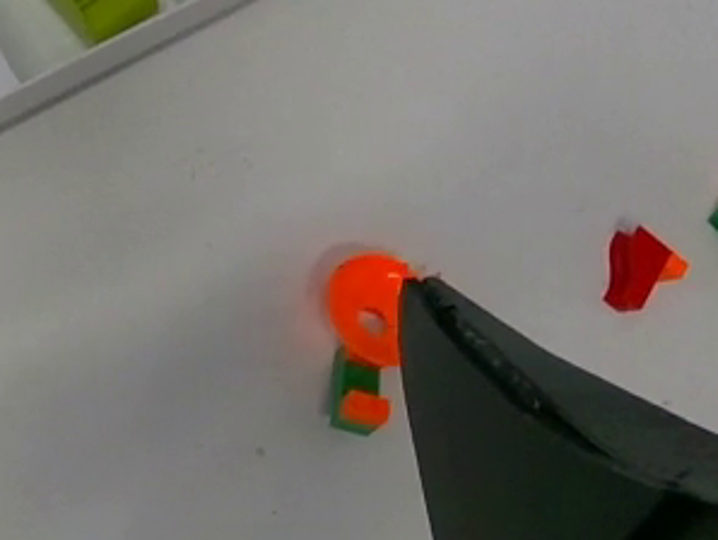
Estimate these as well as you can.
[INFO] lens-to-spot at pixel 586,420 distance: 9.4 cm
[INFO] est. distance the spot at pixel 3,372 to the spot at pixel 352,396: 12.8 cm
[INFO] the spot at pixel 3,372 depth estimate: 33.2 cm
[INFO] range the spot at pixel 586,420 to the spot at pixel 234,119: 30.2 cm
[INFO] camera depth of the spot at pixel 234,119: 37.8 cm
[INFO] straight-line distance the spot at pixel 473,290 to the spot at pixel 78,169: 17.1 cm
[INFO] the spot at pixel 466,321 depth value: 12.5 cm
